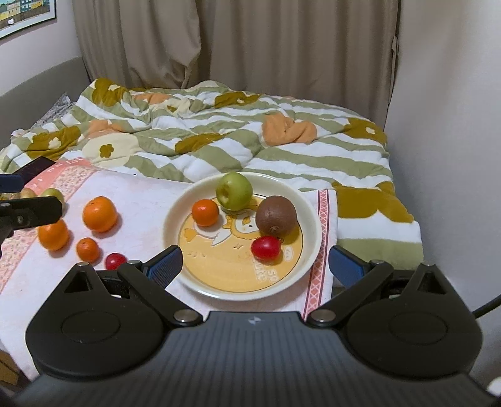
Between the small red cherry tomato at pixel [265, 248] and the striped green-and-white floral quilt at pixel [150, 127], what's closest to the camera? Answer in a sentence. Depth-wise, of the small red cherry tomato at pixel [265, 248] and the striped green-and-white floral quilt, the nearer is the small red cherry tomato.
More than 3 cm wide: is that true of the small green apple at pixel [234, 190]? yes
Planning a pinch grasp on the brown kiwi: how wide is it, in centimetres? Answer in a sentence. The real width of the brown kiwi is roughly 5.1 cm.
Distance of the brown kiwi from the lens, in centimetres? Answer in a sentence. The camera is separated from the brown kiwi by 28.2 cm.
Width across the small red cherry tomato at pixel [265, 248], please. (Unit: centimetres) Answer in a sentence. The estimated width of the small red cherry tomato at pixel [265, 248] is 3.5 cm.
